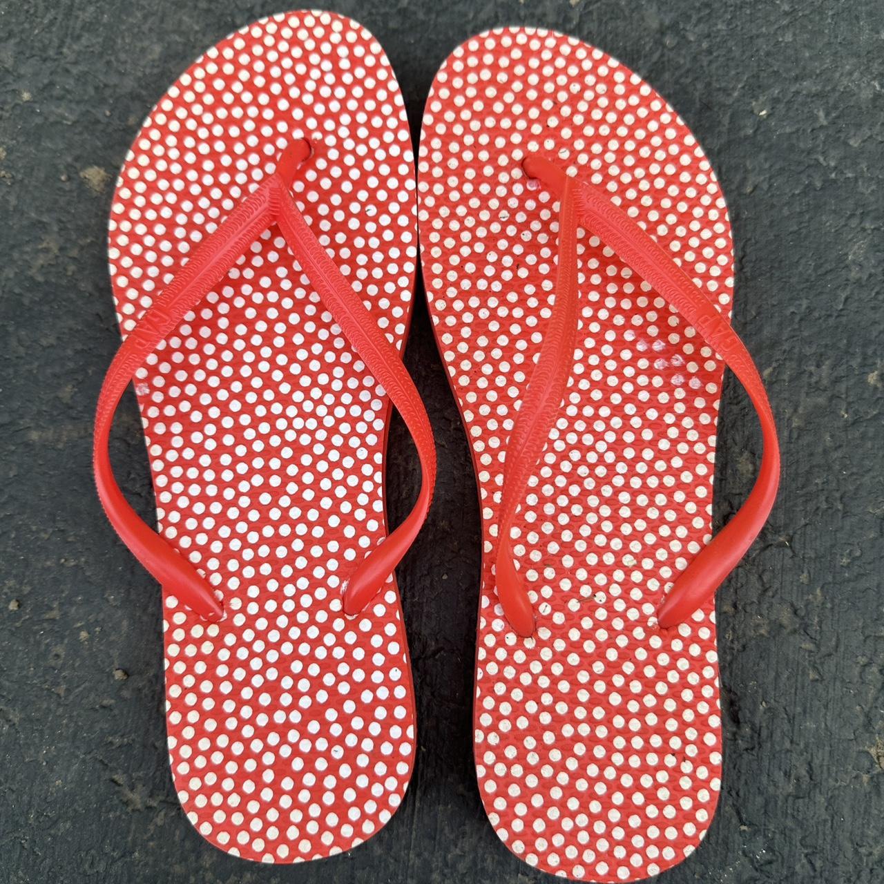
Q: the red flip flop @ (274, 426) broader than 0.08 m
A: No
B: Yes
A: B: Yes
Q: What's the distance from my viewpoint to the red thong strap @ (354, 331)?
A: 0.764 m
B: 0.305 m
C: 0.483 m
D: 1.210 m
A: B: 0.305 m
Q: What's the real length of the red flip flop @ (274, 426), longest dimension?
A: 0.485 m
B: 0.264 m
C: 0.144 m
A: B: 0.264 m
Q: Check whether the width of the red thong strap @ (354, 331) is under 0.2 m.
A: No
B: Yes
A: B: Yes
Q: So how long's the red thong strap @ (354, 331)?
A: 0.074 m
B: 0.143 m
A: B: 0.143 m
